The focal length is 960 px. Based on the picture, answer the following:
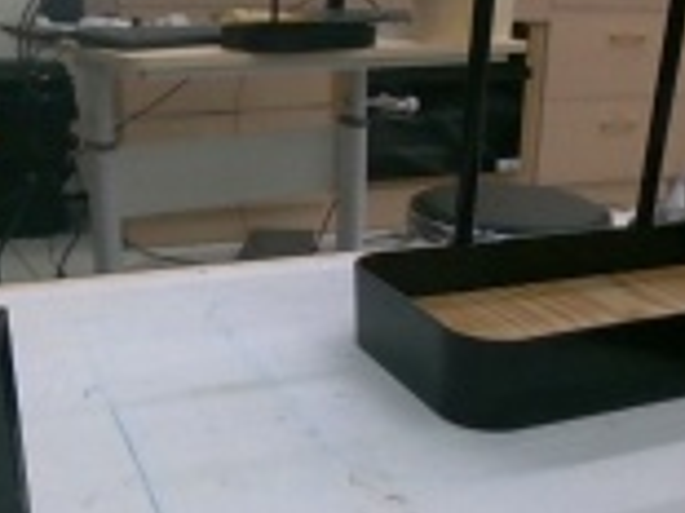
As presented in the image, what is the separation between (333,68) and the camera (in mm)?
1546

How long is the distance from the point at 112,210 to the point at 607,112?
1.703 metres

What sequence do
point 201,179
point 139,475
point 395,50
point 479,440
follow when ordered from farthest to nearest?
point 201,179
point 395,50
point 479,440
point 139,475

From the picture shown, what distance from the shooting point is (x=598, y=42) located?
2.873m

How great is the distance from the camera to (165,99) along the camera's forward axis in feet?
8.533

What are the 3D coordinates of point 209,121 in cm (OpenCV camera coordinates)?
(-35.8, -36.2, 261.2)

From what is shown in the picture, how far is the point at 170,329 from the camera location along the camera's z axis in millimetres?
365

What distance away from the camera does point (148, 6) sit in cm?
232.3

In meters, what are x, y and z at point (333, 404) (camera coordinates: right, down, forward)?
(-0.003, 0.048, 0.306)

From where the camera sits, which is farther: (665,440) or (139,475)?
(665,440)

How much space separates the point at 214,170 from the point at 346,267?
1600 mm

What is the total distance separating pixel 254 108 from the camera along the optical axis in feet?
8.587

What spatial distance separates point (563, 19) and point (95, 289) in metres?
2.619

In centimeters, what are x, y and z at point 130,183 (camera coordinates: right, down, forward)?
(-42.0, -14.3, 191.0)

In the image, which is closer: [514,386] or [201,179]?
[514,386]

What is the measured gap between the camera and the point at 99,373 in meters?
0.324

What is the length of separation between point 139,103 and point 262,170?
0.674 meters

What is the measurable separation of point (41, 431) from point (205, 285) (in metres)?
0.140

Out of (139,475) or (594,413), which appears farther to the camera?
(594,413)

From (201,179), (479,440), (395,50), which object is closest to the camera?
(479,440)

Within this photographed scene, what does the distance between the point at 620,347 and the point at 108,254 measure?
5.472 feet

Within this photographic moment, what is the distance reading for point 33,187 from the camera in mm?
2660

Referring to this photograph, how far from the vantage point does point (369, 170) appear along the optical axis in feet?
9.331
